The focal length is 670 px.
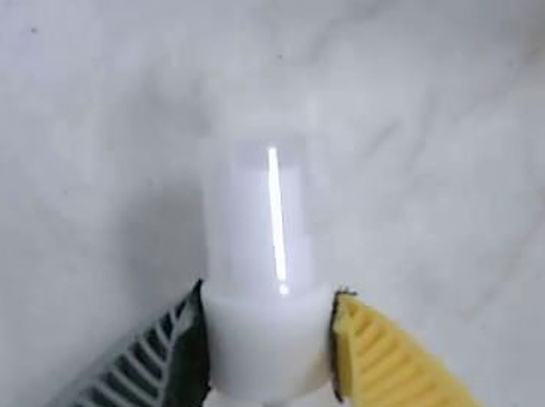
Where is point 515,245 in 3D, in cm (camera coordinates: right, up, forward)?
(5.1, -0.9, 14.1)

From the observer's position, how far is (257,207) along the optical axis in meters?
0.127

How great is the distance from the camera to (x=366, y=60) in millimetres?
138

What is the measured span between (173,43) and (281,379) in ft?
0.222

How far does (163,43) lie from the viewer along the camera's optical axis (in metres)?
0.133

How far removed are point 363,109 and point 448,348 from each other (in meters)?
0.053

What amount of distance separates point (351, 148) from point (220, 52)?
33mm

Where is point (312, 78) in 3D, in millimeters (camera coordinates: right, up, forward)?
(8, 25, 137)

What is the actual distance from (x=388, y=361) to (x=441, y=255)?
39 millimetres

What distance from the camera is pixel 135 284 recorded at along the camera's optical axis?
133mm

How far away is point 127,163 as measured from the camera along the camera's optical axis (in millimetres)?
132

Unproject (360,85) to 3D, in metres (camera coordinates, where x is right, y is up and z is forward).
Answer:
(0.018, 0.024, 0.138)

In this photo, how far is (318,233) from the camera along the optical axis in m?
0.136

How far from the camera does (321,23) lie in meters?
0.137

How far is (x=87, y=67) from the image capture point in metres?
0.131

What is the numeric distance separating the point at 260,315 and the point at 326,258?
2.3 centimetres

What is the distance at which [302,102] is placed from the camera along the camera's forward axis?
0.136 meters

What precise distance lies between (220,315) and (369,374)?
3.0cm
